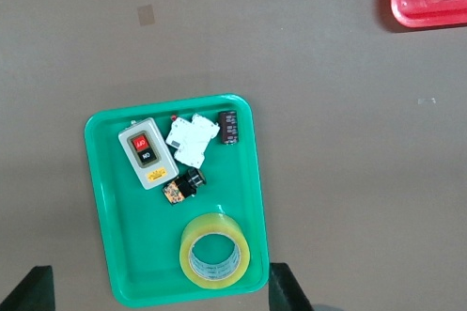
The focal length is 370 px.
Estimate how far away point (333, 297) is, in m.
0.634
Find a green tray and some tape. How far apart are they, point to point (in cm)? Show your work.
Green tray: at (142, 227), depth ≈ 61.4 cm
Tape: at (211, 275), depth ≈ 58.7 cm
Gap across the image ≈ 13.5 cm
Depth gap = 61.4 - 58.7 = 2.7 cm
Straight-line distance = sqrt(gap across the image^2 + depth gap^2) = sqrt(13.5^2 + 2.7^2) = 13.8 cm
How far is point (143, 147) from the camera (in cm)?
54.2
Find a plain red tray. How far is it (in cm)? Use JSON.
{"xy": [418, 7], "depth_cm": 56.1}
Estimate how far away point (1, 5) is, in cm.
56.4
